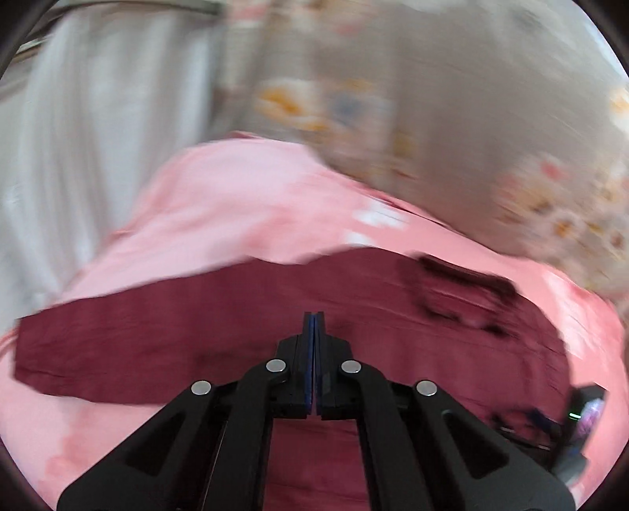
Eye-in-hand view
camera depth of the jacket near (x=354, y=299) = 305 mm
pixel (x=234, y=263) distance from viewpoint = 314 mm
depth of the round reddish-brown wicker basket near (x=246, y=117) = Round reddish-brown wicker basket not visible
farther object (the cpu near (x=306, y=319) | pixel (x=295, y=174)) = Not found
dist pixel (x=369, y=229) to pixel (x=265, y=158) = 243 mm
